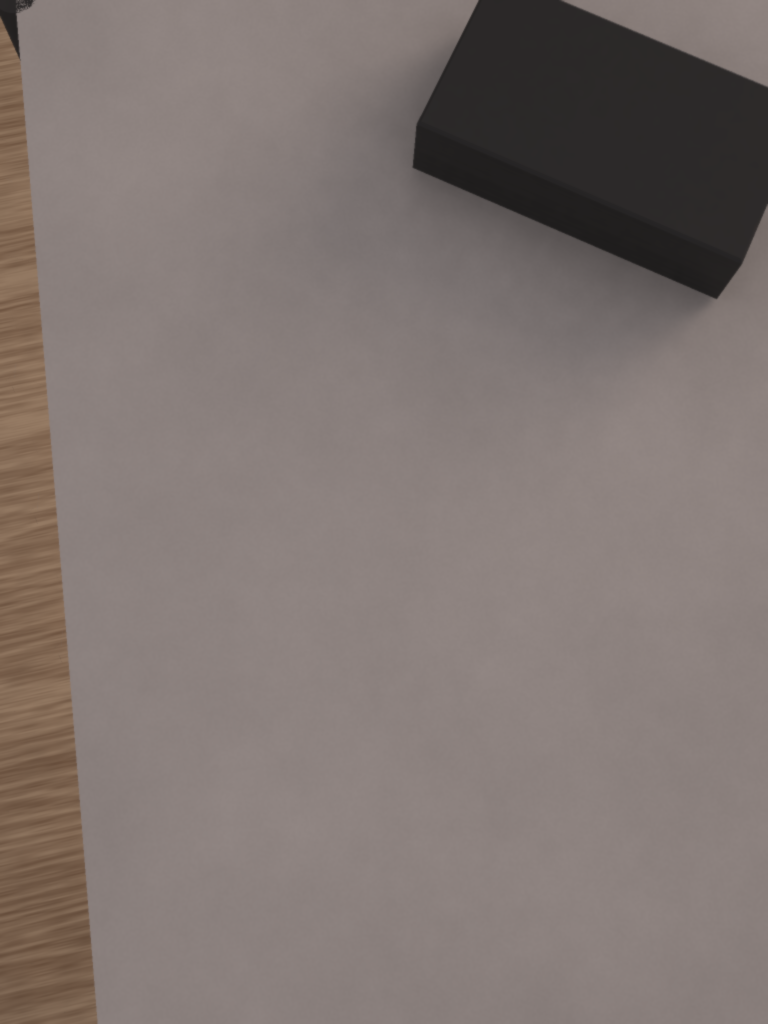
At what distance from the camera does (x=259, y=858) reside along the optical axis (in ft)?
0.958

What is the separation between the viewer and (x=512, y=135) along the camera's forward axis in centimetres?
30.7

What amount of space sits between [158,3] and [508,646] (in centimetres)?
18.9

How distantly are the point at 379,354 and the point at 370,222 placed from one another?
1.38 inches

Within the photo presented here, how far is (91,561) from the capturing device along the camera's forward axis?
0.306m

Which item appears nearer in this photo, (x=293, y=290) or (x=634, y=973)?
(x=634, y=973)

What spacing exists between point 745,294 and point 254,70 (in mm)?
137

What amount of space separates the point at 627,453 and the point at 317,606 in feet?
0.274

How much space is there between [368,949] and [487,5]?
0.223 meters

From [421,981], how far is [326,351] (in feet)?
0.486

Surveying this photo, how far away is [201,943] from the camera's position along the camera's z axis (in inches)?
11.34

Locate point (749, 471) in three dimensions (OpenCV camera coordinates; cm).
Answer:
(8.8, -1.0, 31.4)

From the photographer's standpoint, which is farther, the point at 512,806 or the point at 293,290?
the point at 293,290

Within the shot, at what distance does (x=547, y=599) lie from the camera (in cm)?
30.6

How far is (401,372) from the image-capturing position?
318 mm

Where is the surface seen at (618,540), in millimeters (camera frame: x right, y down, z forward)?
(56, 7, 310)

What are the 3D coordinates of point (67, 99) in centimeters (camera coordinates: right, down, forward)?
(-8.1, -10.5, 33.2)

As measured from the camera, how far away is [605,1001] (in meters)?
0.287

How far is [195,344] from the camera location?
31.8cm

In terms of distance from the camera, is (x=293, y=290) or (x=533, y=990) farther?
(x=293, y=290)

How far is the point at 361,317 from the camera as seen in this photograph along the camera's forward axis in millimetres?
321
